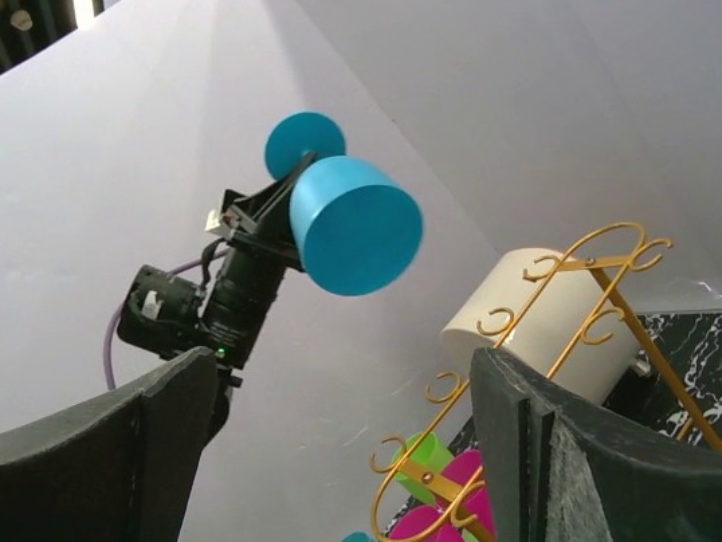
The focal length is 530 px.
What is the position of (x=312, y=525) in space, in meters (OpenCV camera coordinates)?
(-0.085, 0.439, 0.891)

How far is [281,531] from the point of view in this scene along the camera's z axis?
87.0 centimetres

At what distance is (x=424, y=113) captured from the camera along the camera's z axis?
97.3cm

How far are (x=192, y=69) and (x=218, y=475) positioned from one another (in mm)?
672

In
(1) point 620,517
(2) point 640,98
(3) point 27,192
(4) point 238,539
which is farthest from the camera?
(4) point 238,539

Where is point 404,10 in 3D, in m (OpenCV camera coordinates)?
(0.069, -0.410, 0.845)

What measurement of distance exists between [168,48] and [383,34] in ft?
1.172

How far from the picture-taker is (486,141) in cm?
91.4

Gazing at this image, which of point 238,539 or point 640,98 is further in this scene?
point 238,539

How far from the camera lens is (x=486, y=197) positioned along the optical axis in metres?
1.009

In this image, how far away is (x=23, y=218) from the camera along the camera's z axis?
78.2 cm

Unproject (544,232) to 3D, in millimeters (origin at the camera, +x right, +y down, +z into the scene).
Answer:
(337, -70, 966)

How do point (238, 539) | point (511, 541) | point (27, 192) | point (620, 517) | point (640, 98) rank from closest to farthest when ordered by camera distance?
point (620, 517) < point (511, 541) < point (640, 98) < point (27, 192) < point (238, 539)

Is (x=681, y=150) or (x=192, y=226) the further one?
(x=192, y=226)

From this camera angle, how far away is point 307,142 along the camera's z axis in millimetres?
463

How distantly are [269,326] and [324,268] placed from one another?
0.577 metres

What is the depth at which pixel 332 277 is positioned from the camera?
0.352 metres

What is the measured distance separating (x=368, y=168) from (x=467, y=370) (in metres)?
0.535

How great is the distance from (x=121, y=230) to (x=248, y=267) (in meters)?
0.461

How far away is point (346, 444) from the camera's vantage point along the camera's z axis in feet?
3.049

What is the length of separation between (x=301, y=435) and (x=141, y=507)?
33.19 inches

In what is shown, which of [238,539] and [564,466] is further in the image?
[238,539]

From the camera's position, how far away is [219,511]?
837 millimetres
